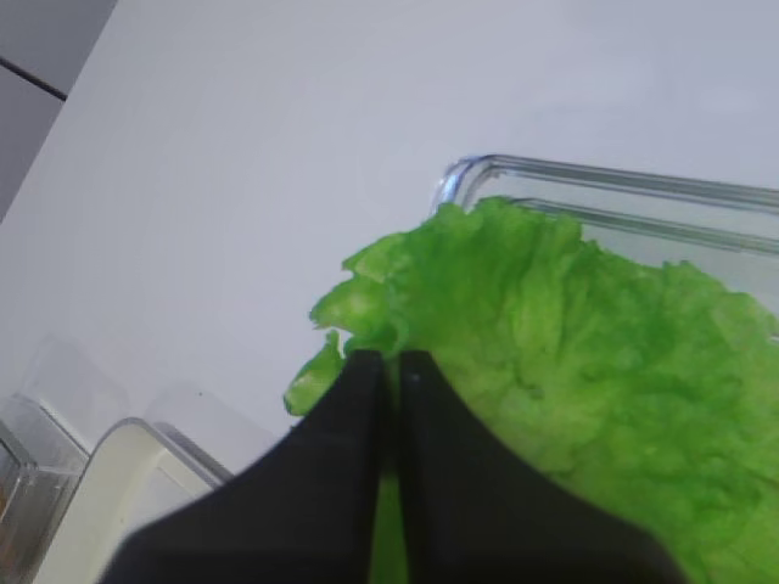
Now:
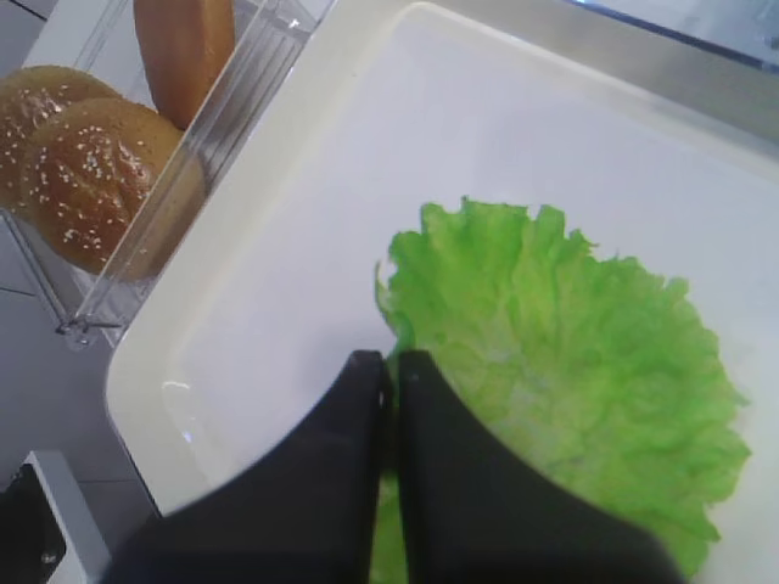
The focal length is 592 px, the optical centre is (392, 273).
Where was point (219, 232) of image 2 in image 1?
out of view
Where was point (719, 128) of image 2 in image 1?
out of view
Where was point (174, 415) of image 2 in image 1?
out of view
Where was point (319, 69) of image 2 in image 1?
[83, 529]
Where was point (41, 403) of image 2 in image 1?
out of view
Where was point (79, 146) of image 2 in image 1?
out of view
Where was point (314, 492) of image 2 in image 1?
on the gripper
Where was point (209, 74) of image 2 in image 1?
out of view
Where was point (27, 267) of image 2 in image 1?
out of view
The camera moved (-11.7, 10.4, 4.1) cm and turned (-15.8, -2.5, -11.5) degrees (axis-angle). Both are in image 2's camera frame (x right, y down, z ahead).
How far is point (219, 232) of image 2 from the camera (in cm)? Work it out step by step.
Match in image 1: out of view, so can't triangulate
Depth: about 29.4 cm
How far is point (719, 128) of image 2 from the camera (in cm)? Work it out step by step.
Match in image 1: out of view, so can't triangulate
Depth: about 19.2 cm
